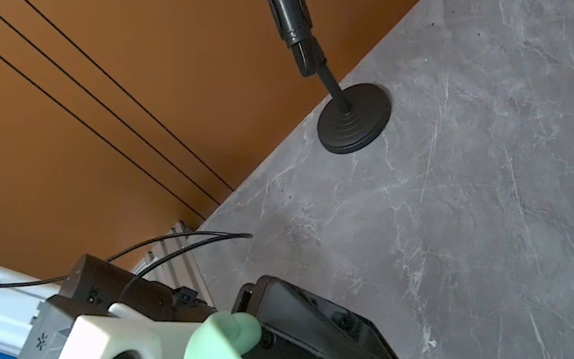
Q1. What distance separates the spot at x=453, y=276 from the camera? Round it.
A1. 18 inches

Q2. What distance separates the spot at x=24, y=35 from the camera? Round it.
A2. 22 inches

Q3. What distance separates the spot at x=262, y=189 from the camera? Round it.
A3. 28 inches

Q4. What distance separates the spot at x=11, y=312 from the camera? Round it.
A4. 12 inches

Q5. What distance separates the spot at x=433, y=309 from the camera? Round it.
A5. 18 inches

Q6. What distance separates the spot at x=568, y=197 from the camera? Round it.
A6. 17 inches

